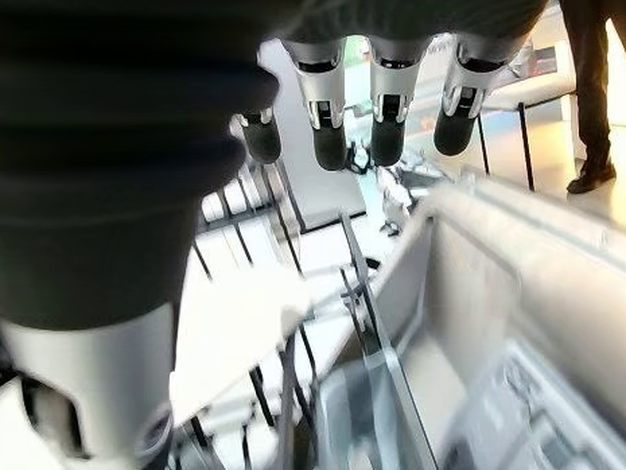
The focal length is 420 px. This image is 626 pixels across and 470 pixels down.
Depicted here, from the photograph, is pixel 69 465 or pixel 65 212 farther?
pixel 69 465

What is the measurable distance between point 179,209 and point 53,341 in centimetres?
2.8

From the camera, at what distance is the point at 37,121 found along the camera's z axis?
0.05m

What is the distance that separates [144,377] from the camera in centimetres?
7.3

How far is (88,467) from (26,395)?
0.061 feet

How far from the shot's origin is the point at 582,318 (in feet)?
0.71

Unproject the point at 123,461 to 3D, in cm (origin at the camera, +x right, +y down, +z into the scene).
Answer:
(-3.6, 4.3, 7.9)

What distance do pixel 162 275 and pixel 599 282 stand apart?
23.1 centimetres

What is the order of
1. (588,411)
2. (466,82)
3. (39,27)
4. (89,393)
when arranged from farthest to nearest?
(588,411), (466,82), (89,393), (39,27)

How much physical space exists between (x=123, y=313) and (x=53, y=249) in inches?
0.56

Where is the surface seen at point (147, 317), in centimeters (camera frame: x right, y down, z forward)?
(-2.6, 1.3, 6.8)

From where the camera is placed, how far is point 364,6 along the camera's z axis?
0.07 metres

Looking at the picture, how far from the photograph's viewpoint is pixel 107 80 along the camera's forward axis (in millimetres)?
47

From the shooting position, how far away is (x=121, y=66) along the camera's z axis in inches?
1.87

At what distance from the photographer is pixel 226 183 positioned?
0.211ft

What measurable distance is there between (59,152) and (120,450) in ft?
0.18

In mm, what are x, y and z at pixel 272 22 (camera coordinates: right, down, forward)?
(-5, -26, 55)

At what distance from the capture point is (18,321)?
0.06 metres

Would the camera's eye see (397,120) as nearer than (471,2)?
No

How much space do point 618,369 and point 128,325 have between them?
21.9 centimetres

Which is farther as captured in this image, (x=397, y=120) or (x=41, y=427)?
(x=397, y=120)

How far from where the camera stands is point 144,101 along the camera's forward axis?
0.164ft

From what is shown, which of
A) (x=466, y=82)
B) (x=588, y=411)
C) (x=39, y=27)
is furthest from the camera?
(x=588, y=411)
